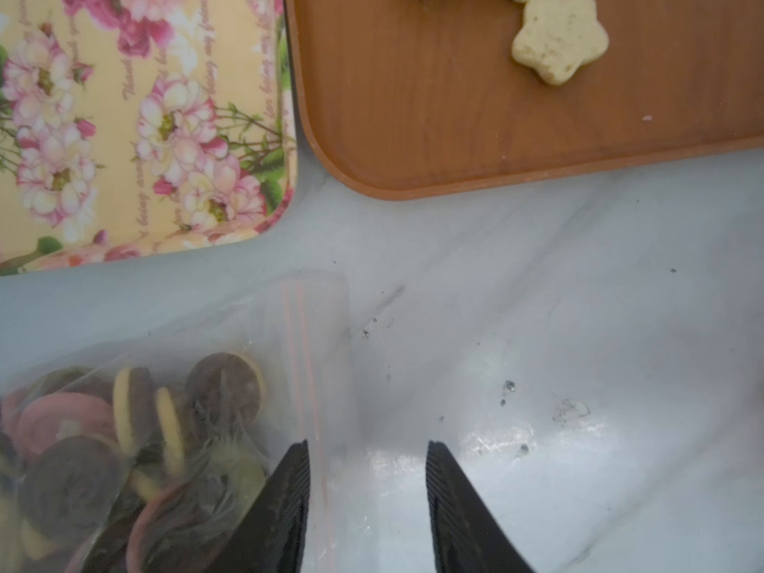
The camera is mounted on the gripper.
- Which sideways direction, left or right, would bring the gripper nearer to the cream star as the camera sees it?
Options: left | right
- right
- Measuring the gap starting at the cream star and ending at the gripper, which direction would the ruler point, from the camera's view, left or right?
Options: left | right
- left
